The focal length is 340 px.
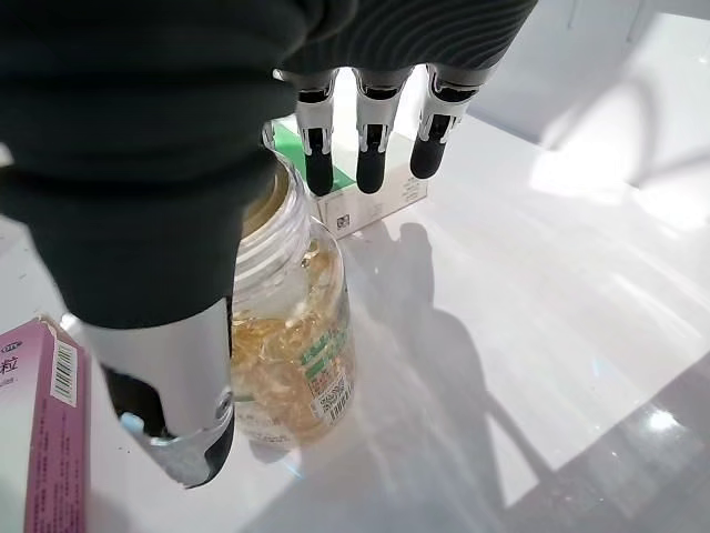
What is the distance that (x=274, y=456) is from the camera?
12.8 cm

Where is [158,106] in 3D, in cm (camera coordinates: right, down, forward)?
(-2.4, -2.1, 4.3)

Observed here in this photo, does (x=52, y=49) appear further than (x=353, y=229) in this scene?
No

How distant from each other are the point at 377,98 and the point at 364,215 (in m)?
0.079

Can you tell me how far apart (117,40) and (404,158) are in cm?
17.3

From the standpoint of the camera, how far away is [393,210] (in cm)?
20.6

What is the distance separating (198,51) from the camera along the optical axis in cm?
4.3

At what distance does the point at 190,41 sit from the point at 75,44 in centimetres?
1.2

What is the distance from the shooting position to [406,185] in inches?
7.95

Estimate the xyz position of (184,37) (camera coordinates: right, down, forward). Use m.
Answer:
(-0.020, -0.028, 0.041)

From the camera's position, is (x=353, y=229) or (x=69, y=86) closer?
(x=69, y=86)

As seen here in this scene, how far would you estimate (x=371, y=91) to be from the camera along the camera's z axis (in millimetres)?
124

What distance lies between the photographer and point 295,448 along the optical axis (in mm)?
129

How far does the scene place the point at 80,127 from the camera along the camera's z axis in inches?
1.64

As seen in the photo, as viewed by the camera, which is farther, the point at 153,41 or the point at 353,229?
the point at 353,229

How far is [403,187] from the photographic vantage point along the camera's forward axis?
0.659 feet
